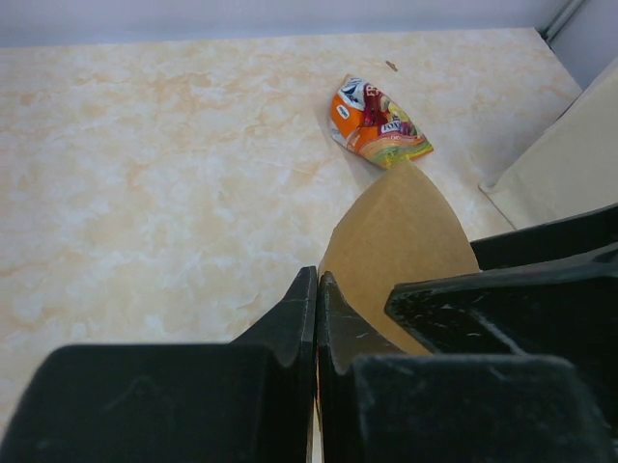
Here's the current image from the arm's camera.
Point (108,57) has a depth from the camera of 493 mm.
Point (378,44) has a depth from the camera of 605 mm.
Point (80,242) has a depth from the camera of 378 mm.
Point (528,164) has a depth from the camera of 443 mm.
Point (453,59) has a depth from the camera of 625 mm.
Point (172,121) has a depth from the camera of 465 mm.
